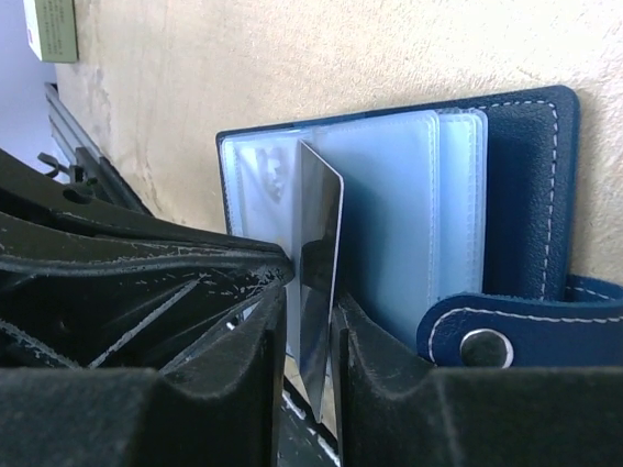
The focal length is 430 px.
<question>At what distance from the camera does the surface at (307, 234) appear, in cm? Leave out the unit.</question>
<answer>14.9</answer>
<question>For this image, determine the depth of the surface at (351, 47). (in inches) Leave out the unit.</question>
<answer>5.5</answer>
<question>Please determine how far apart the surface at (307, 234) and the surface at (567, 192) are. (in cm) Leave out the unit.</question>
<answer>8.2</answer>
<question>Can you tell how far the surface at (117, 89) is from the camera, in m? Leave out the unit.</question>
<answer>0.355</answer>
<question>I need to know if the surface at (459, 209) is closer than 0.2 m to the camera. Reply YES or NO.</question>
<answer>YES.</answer>
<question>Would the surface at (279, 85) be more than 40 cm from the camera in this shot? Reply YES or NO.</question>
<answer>NO.</answer>
